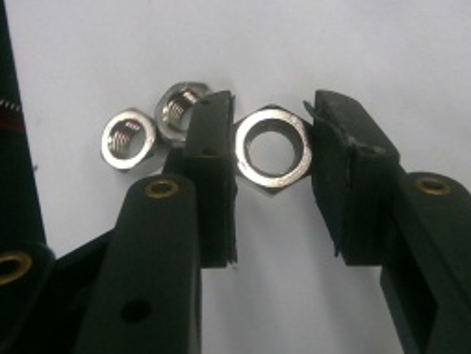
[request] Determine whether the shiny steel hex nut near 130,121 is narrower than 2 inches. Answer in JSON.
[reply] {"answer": true}
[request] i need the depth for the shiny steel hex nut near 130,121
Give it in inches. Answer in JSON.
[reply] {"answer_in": 5.4}
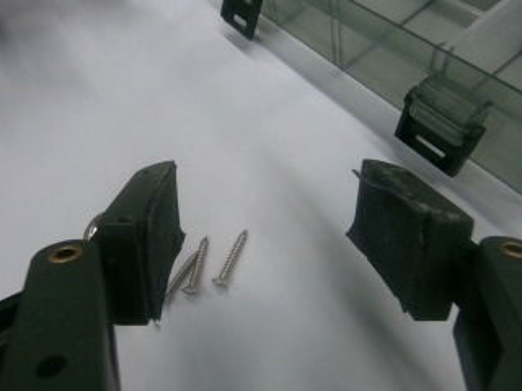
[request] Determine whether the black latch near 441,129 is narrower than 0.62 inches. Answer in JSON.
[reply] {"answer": false}
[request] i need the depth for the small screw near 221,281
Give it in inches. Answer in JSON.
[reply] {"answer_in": 5.3}
